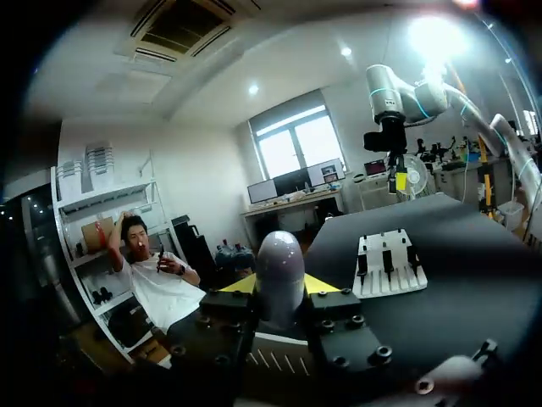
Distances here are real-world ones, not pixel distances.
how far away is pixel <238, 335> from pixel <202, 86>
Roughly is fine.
Pixel <238, 335> lies at a distance from pixel <202, 86> of about 2.6 m.

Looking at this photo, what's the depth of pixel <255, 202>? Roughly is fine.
The estimated depth of pixel <255, 202> from the camera is 3.3 m.

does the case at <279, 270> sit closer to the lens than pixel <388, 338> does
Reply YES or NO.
YES.

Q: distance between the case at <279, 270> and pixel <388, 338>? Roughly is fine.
The straight-line distance between the case at <279, 270> and pixel <388, 338> is 0.2 m.

